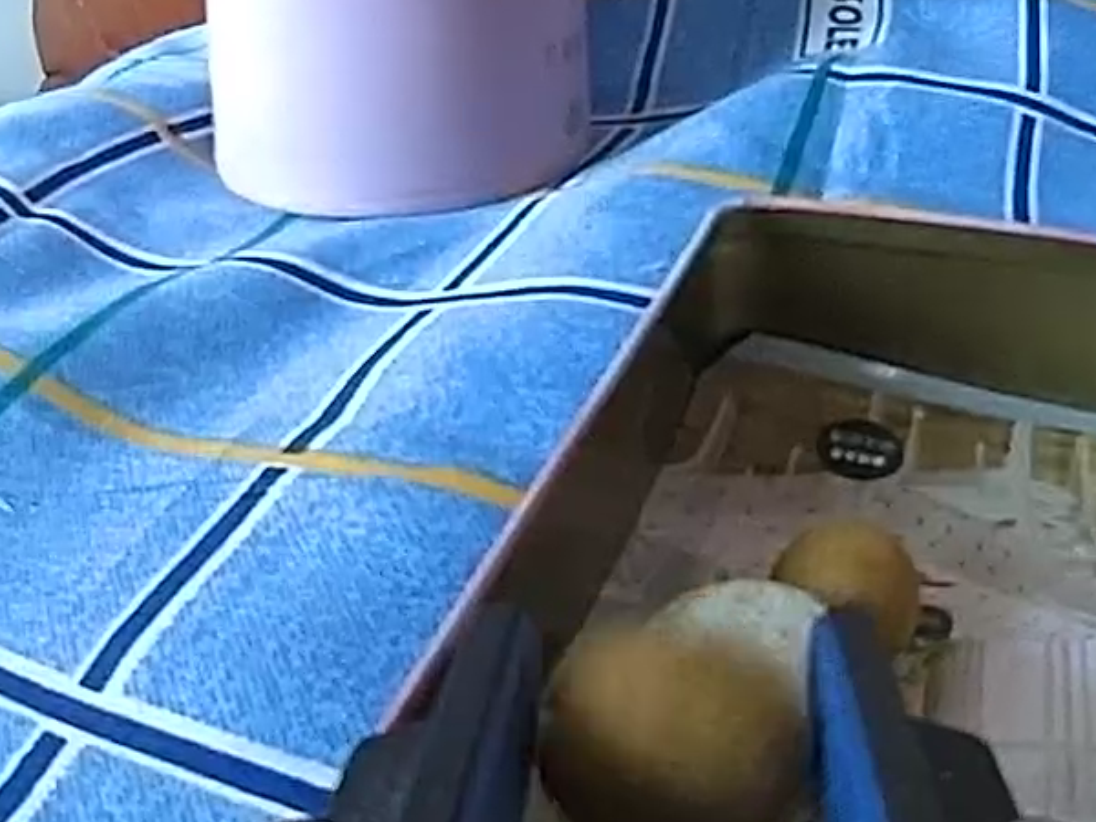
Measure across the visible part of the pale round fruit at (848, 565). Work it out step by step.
True size ≈ 2.3 cm
Edge pixels: (801, 534), (919, 613)
Apparent size = √((919 - 801)² + (613 - 534)²) = 142 px
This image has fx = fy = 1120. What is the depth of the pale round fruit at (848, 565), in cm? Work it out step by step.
Distance from the camera = focal length · true size / apparent size = 1120 · 2.3 / 142 = 18.1 cm
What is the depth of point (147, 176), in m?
0.35
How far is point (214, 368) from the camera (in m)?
0.26
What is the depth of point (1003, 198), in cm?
35.0
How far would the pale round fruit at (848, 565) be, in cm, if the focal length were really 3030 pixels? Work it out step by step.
Distance from the camera = focal length · true size / apparent size = 3030 · 2.3 / 142 = 49.1 cm
